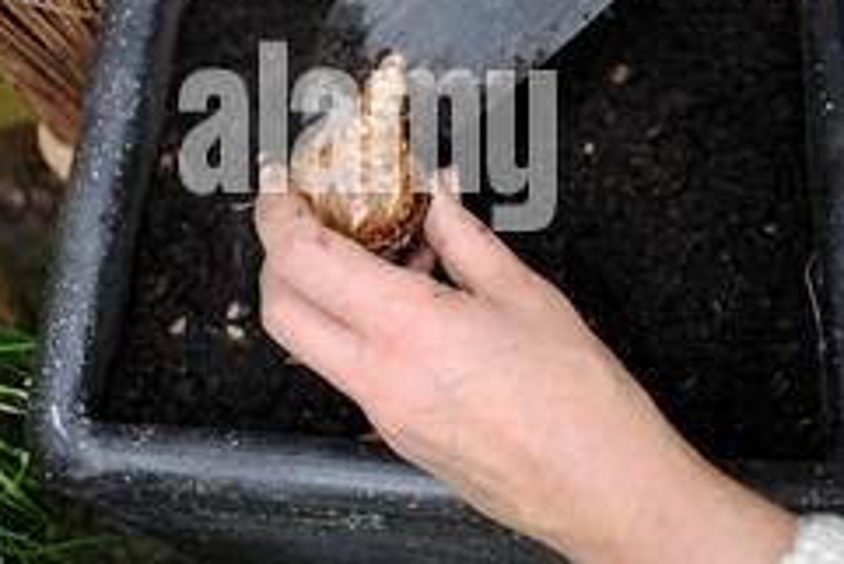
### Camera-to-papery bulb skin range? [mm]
802 mm

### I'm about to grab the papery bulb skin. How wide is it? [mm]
48 mm

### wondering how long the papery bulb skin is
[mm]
75 mm

